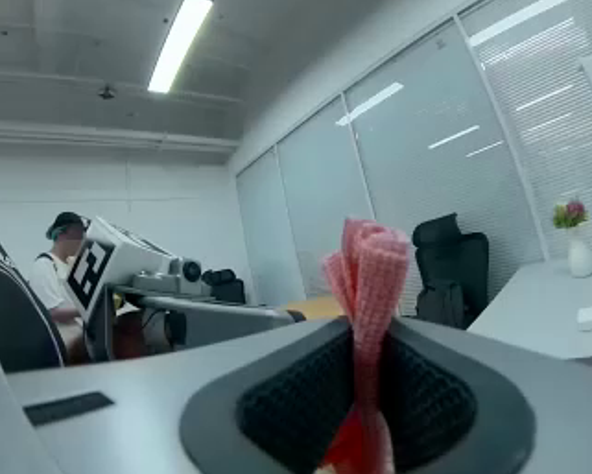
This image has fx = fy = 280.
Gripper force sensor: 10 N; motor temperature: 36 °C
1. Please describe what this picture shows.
The picture shows a gripper in the foreground with a pink cloth between its dark fingers, in an office with desks, a black chair, glass partitions, a vase of flowers and a person wearing a cap on the left.
2. I need to know if pixel column 533, row 96 is closer than 0.8 m to the camera. Return a boolean.
false
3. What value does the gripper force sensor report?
10 N
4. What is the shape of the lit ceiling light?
Long and rectangular
5. Is it pixel column 388, row 59 or pixel column 563, row 174 that's farther from the camera?
Pixel column 388, row 59 sits farther back.
6. Where along the depth axis is the cloth at column 369, row 292, counting from the camera?
Around 0.09 m.
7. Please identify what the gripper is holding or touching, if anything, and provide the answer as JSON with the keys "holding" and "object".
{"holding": true, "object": "pink cloth"}
